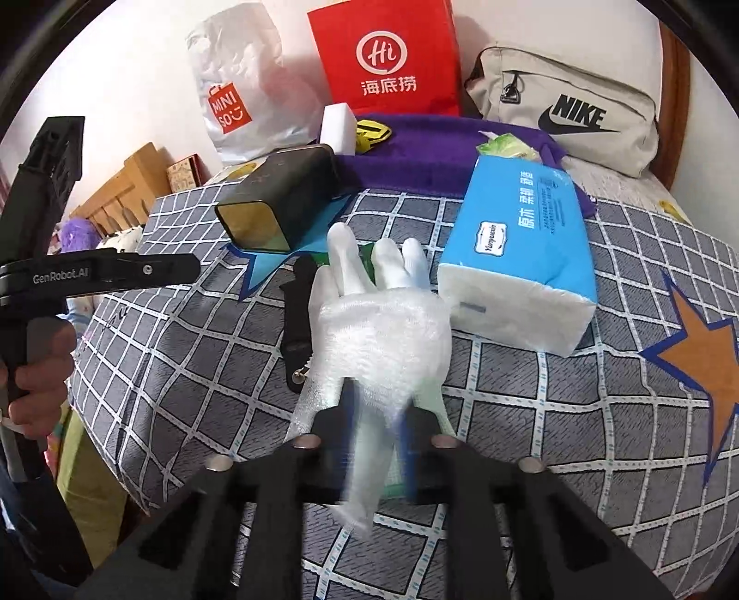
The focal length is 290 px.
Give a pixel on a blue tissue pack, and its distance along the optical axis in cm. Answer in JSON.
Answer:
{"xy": [522, 258], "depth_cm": 12.7}

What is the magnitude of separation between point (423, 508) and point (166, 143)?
3.684 feet

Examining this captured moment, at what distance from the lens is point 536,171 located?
0.580ft

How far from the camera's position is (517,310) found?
5.36 inches

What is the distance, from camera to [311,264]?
0.761 ft

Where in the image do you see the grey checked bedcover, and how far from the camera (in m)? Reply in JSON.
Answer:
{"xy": [530, 415], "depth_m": 0.132}

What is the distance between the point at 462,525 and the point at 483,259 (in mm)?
118

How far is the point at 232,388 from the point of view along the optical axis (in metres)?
0.174

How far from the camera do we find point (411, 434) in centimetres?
8.2

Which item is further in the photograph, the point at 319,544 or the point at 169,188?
the point at 169,188

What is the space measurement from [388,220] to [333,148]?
0.127m

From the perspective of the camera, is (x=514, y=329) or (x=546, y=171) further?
(x=546, y=171)

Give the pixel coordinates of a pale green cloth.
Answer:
[429, 401]

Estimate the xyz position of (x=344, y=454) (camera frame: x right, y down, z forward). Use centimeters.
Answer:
(-0.9, 4.1, 7.5)

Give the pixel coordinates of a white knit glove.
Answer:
[383, 333]

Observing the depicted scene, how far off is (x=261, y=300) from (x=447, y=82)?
0.429 metres

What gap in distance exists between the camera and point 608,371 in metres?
0.127

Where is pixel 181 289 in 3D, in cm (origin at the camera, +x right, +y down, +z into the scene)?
(-20.6, -2.6, 25.1)

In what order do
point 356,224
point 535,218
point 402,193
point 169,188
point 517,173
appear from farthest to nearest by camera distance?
point 169,188, point 402,193, point 356,224, point 517,173, point 535,218

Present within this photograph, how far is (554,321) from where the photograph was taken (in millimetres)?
129

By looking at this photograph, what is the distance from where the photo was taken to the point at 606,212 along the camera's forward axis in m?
0.214
